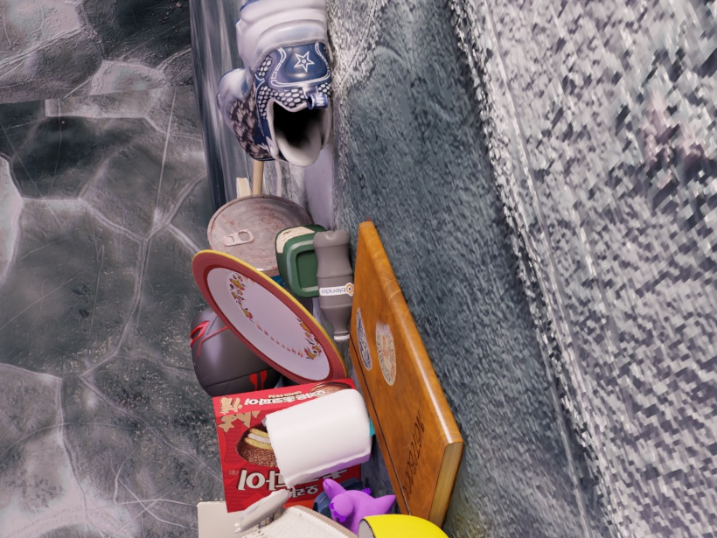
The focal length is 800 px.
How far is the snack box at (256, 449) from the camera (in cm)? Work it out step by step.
Edges: (221, 475), (368, 458)
Actual span ≈ 16.3 cm
Apparent span = √((368 - 221)² + (475 - 458)²) = 148 px
Distance from the camera = focal length · actual span / apparent span = 800 · 16.3 / 148 = 88.1 cm
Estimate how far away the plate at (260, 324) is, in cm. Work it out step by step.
Edges: (199, 251), (329, 380)
Actual span ≈ 21.1 cm
Apparent span = √((329 - 199)² + (380 - 251)²) = 183 px
Distance from the camera = focal length · actual span / apparent span = 800 · 21.1 / 183 = 92.2 cm
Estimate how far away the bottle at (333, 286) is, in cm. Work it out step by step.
Edges: (330, 230), (341, 341)
Actual span ≈ 11.0 cm
Apparent span = √((341 - 330)² + (341 - 230)²) = 112 px
Distance from the camera = focal length · actual span / apparent span = 800 · 11.0 / 112 = 78.6 cm
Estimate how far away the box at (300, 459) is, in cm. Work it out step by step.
Edges: (235, 525), (371, 445)
Actual span ≈ 15.7 cm
Apparent span = √((371 - 235)² + (525 - 445)²) = 158 px
Distance from the camera = focal length · actual span / apparent span = 800 · 15.7 / 158 = 79.5 cm
